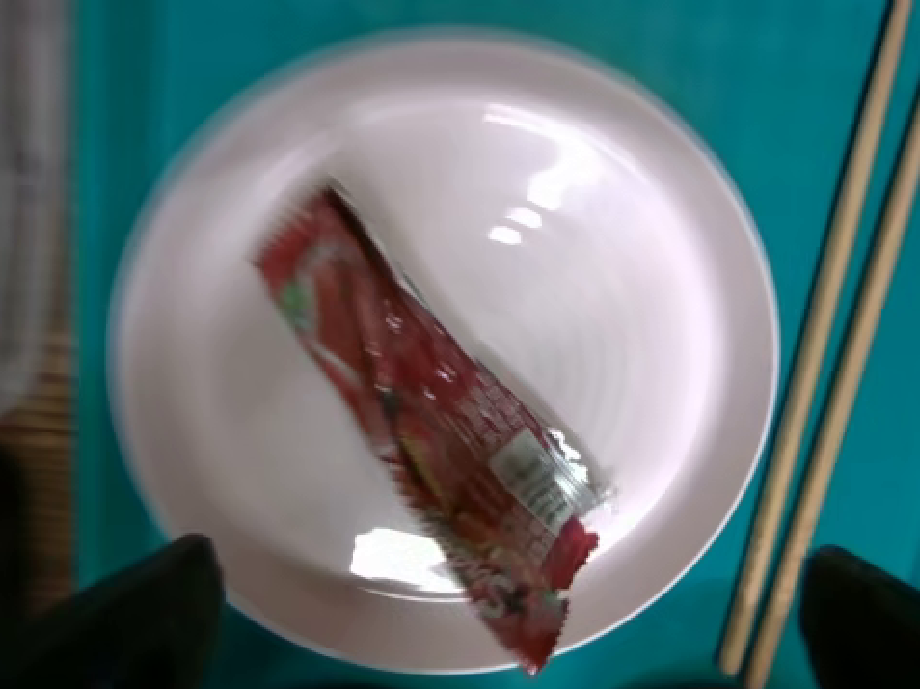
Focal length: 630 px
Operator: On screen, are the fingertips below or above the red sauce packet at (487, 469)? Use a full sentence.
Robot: The fingertips appear below the red sauce packet at (487, 469) in the image.
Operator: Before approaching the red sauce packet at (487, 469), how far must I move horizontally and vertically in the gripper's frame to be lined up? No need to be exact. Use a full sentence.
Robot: It's 7 mm left and 44 mm down in the gripper's frame.
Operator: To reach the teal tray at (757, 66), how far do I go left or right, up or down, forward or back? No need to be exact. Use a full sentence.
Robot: The teal tray is 76 mm right, 66 mm up and 141 mm forward.
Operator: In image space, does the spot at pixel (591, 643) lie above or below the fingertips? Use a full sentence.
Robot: The spot at pixel (591, 643) appears below the fingertips in the picture.
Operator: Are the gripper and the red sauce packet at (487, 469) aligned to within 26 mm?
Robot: no
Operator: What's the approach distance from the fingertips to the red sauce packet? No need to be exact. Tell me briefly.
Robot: 84 mm.
